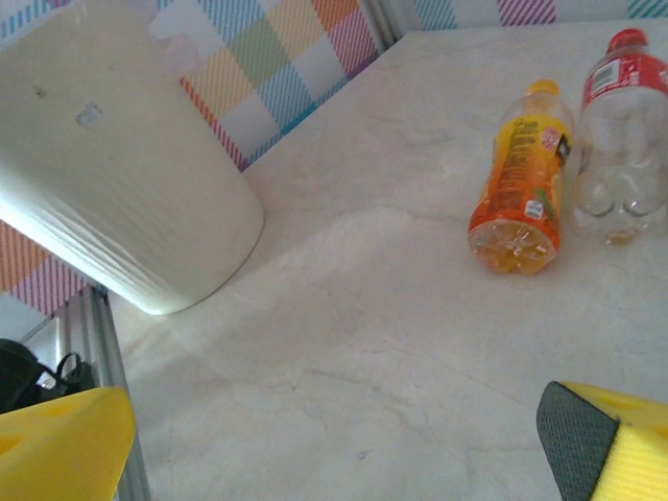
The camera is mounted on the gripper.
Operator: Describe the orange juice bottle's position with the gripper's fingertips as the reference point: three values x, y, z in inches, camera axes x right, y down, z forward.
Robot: [5.0, -2.1, 7.4]
